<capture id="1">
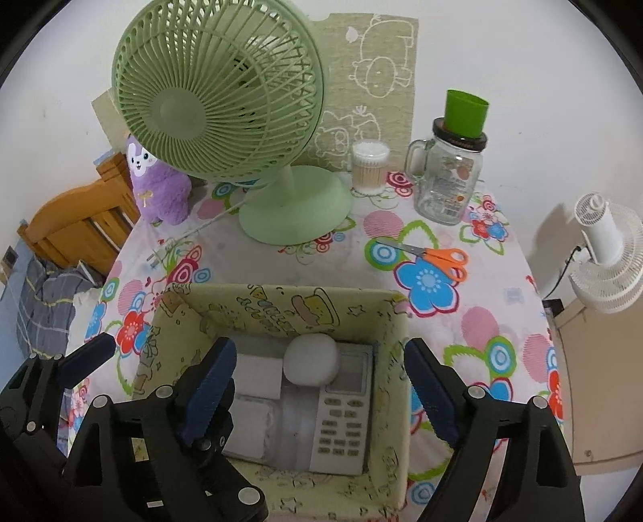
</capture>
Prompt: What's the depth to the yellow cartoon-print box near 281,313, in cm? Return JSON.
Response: {"result_cm": 19.4}

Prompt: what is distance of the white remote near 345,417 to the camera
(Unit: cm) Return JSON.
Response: {"result_cm": 18.0}

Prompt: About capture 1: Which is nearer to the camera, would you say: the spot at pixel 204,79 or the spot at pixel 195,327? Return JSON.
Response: {"result": "spot at pixel 204,79"}

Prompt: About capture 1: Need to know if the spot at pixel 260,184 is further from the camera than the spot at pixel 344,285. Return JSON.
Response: {"result": true}

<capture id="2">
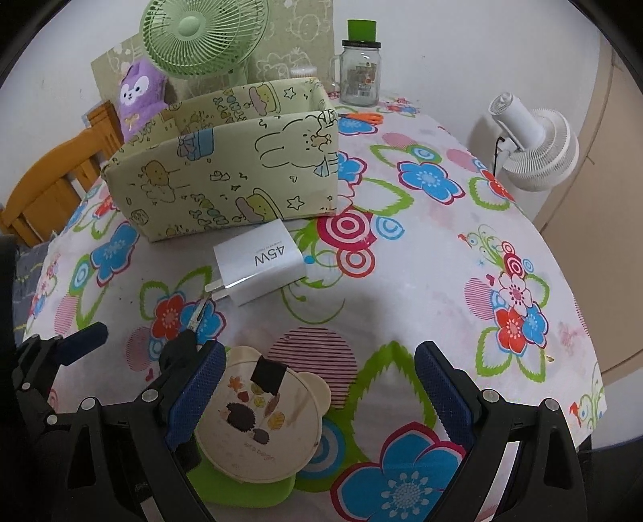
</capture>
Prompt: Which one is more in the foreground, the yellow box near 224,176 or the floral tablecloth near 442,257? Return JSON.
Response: {"result": "yellow box"}

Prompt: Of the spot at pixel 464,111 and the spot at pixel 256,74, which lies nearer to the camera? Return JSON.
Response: {"result": "spot at pixel 256,74"}

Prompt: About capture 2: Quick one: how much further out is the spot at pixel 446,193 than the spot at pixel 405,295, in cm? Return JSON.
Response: {"result_cm": 6.4}

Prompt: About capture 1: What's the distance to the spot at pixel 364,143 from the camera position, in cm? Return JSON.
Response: {"result_cm": 32.8}

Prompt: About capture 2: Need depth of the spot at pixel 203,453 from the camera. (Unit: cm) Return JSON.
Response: {"result_cm": 10.8}

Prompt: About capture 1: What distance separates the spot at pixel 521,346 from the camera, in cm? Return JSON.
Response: {"result_cm": 21.1}

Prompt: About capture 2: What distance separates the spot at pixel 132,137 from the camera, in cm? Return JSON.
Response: {"result_cm": 16.2}

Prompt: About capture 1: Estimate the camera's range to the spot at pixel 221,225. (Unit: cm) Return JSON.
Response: {"result_cm": 36.6}

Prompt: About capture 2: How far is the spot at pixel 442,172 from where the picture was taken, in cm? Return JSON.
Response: {"result_cm": 25.8}

